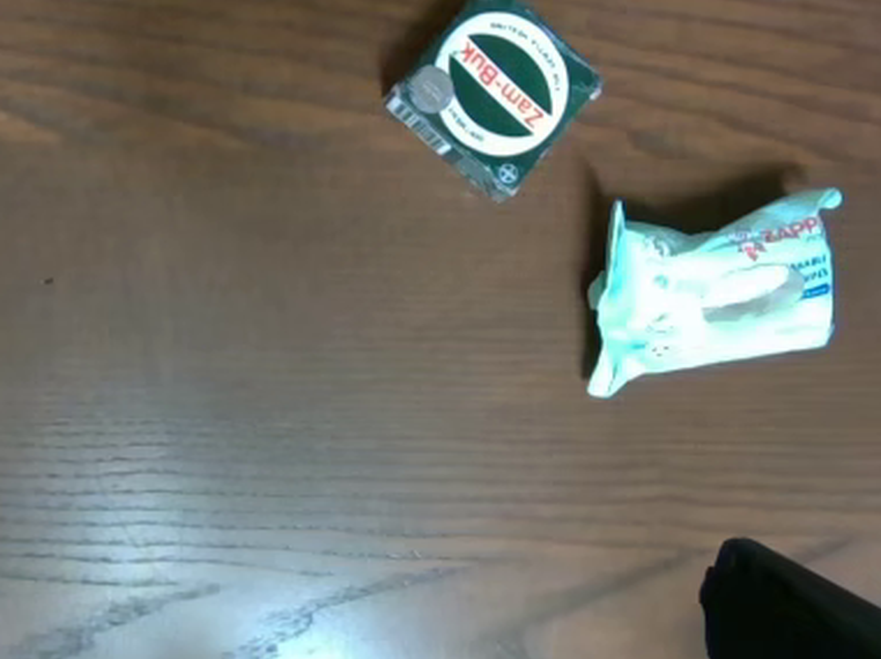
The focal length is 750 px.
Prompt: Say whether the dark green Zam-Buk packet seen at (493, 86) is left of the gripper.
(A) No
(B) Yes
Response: (A)

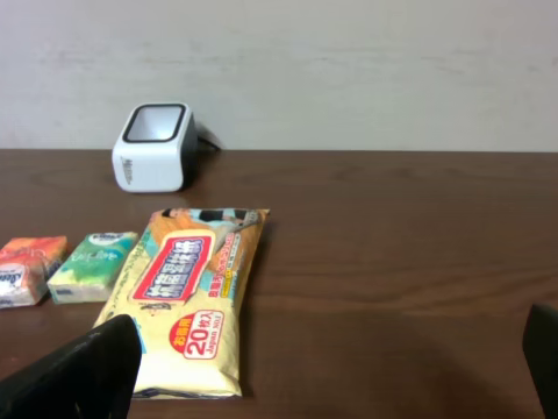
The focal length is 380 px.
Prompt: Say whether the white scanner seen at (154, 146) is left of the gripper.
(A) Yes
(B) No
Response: (A)

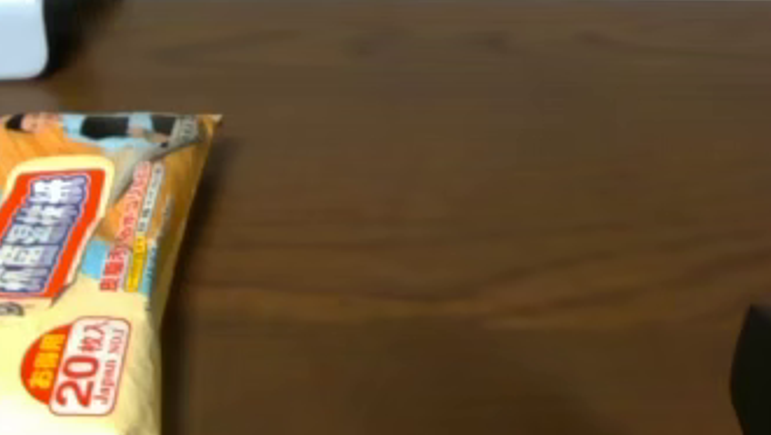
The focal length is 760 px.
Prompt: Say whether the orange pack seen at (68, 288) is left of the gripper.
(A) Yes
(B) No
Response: (A)

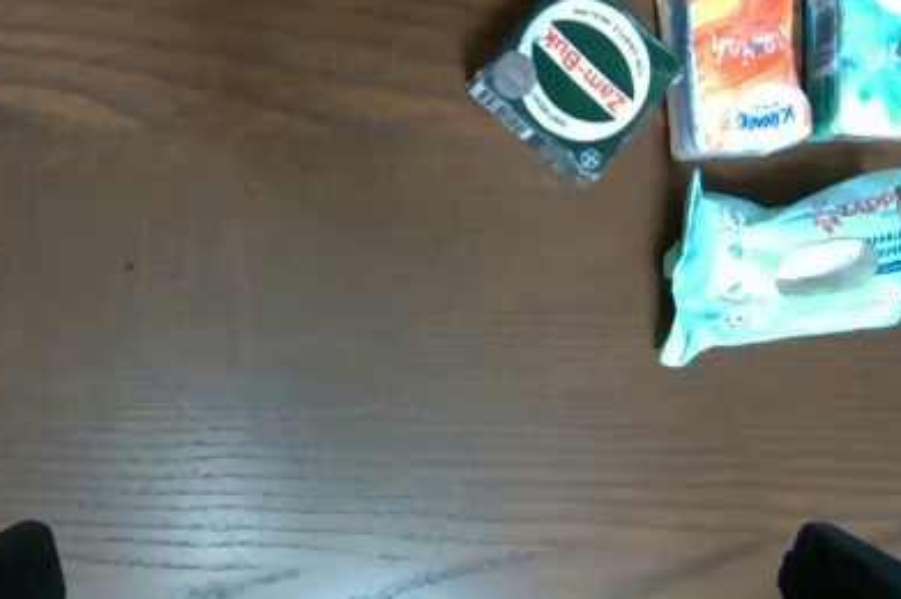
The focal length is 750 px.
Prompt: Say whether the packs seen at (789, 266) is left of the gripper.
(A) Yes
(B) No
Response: (B)

